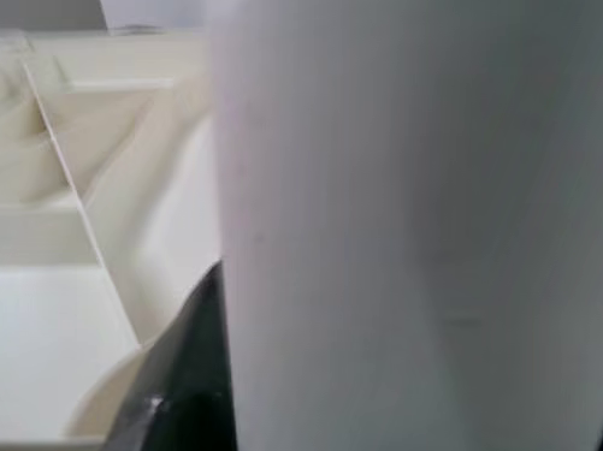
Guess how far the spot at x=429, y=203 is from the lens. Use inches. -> 2.0
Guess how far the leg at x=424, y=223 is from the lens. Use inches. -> 2.0
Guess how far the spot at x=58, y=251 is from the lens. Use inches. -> 8.7
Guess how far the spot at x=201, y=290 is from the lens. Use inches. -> 3.0
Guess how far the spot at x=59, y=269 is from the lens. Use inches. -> 8.4
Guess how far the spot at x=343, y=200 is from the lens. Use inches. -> 2.1
